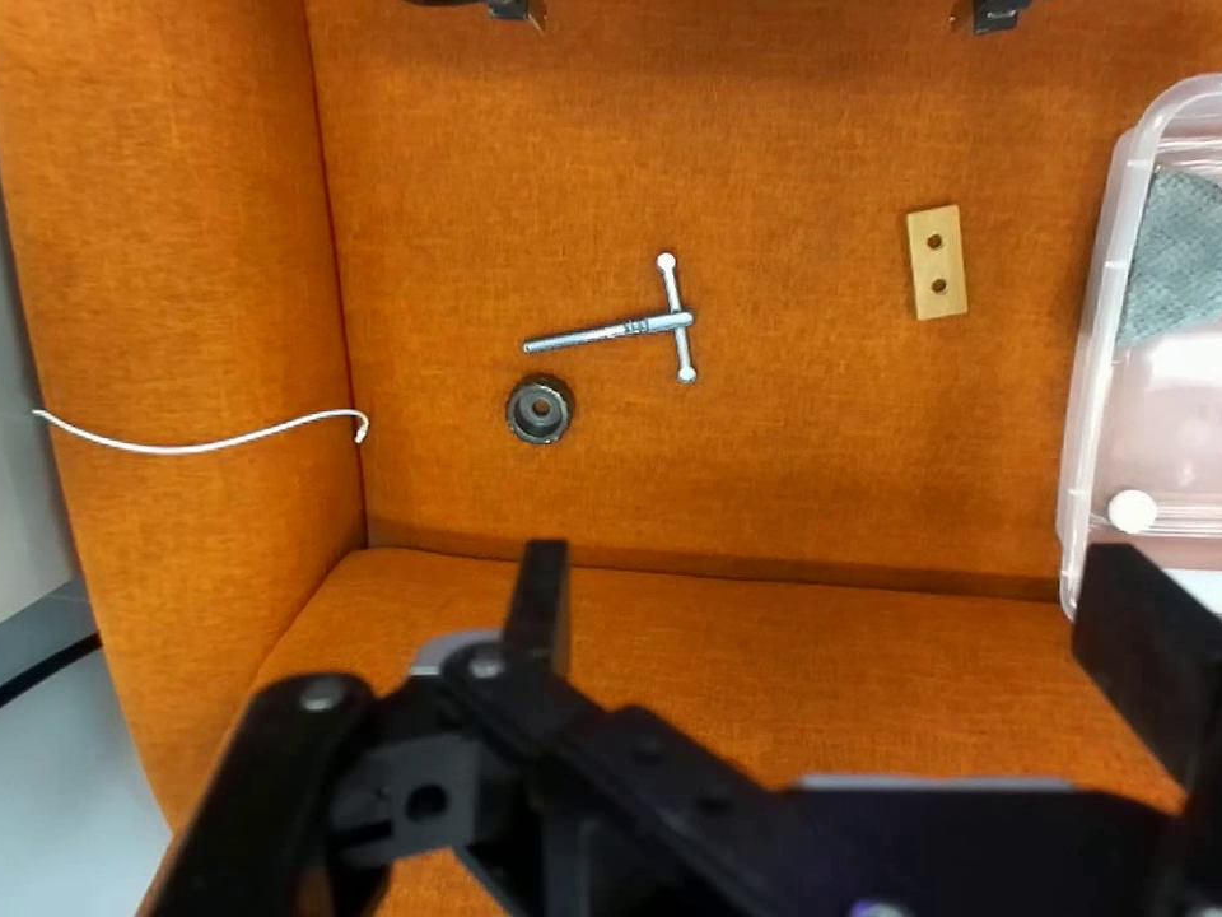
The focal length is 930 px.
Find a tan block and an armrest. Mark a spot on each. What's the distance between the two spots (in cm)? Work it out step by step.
Tan block: pixel (937, 264), depth ≈ 77.3 cm
Armrest: pixel (172, 255), depth ≈ 71.9 cm
Difference across the image ≈ 60.5 cm
Depth difference = 77.3 − 71.9 = 5.4 cm
Straight-line distance = √(difference across the image² + depth difference²) = √(60.5² + 5.4²) = 60.7 cm
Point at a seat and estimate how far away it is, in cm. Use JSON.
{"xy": [808, 446], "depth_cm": 84.6}
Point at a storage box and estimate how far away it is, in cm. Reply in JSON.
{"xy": [1217, 434], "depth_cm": 79.7}
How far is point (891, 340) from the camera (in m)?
0.81
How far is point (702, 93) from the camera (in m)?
0.76
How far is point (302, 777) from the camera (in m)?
0.09
